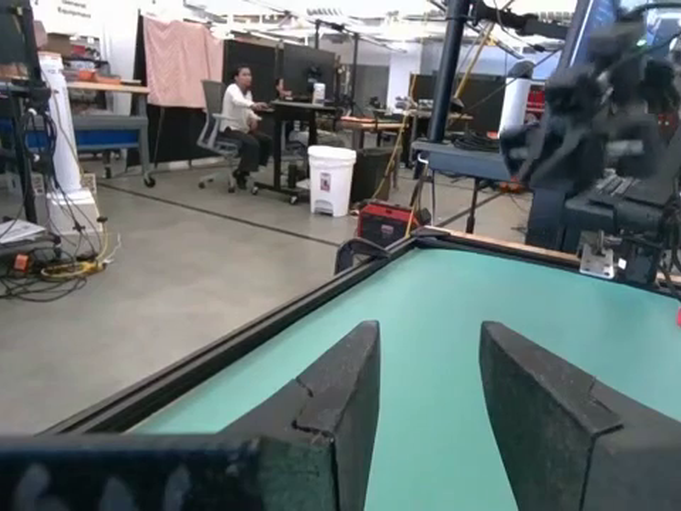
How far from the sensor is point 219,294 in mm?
2771

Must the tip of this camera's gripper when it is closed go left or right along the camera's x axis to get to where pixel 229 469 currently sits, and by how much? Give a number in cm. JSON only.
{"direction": "left", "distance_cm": 3.1}

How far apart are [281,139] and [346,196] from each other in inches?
46.82

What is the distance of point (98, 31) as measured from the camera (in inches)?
189.26

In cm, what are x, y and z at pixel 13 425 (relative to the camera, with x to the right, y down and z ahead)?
(-109.0, 57.0, 165.0)

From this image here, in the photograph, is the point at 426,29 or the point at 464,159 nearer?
the point at 464,159

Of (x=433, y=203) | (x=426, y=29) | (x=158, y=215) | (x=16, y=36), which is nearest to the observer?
(x=16, y=36)

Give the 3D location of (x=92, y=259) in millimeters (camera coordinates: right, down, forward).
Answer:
(-1596, 24, 3160)

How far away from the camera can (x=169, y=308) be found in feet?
8.38

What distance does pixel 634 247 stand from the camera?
2.150ft

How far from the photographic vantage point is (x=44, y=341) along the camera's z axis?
7.171ft

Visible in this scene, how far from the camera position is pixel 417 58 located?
5445 millimetres

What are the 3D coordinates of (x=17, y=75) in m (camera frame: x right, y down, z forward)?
(-1.842, -1.032, 2.846)

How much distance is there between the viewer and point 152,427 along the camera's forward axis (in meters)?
0.36

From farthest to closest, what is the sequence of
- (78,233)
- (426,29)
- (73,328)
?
(426,29)
(78,233)
(73,328)

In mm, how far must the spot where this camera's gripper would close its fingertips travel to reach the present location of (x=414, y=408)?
299

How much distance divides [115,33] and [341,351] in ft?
18.59

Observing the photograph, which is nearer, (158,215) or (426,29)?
(158,215)

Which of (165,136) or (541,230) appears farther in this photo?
(165,136)

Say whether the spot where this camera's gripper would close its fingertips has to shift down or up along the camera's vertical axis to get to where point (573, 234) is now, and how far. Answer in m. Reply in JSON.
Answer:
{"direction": "up", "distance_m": 0.070}

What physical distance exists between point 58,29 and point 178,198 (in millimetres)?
1870

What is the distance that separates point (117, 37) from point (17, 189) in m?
2.02

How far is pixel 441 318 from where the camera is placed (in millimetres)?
542

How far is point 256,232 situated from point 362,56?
2962mm

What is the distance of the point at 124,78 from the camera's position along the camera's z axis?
16.162 feet

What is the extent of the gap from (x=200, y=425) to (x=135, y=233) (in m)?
3.71

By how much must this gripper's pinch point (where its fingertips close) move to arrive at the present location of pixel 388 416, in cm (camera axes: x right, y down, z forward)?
(1.7, 11.2, 26.5)
